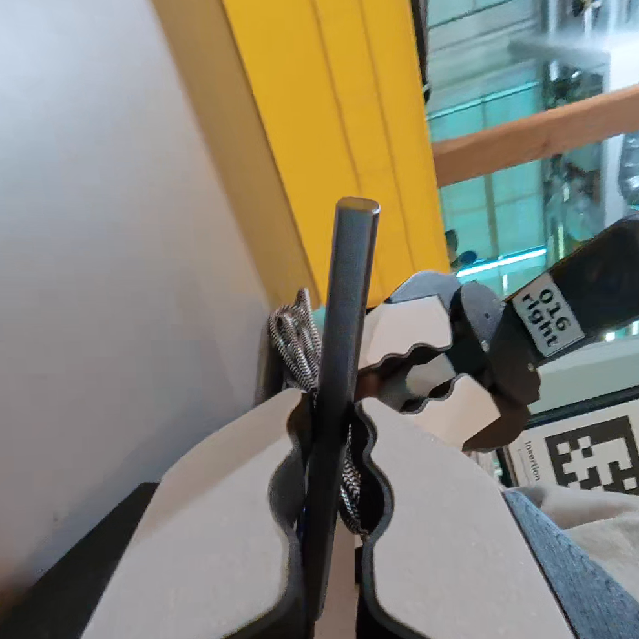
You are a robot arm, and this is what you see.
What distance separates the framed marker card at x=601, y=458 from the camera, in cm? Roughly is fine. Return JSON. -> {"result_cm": 89}
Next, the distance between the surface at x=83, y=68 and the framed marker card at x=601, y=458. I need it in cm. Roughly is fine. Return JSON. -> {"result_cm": 98}
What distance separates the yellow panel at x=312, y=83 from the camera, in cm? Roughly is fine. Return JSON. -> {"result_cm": 36}
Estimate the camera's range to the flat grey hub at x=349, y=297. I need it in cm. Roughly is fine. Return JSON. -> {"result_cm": 12}
